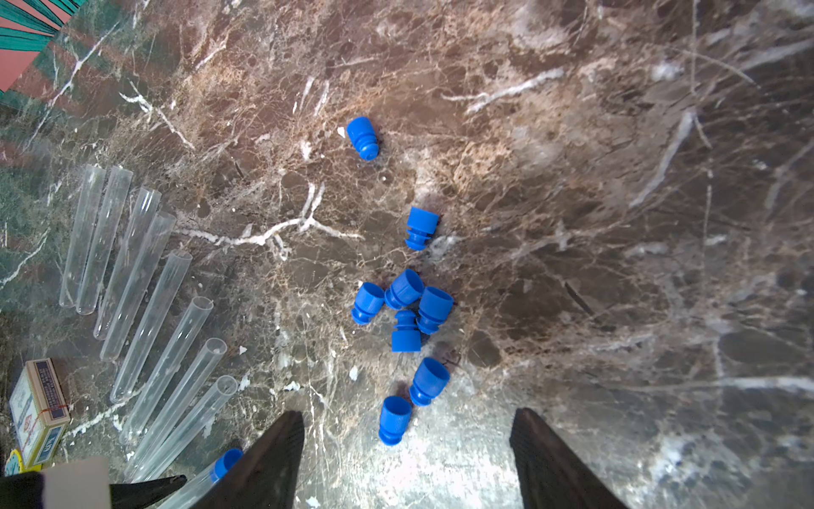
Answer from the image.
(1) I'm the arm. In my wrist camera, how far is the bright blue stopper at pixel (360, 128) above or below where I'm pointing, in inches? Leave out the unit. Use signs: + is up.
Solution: +3.1
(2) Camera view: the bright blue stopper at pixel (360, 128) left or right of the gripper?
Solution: left
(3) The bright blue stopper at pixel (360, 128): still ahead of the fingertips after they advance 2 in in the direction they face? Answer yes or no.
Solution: yes
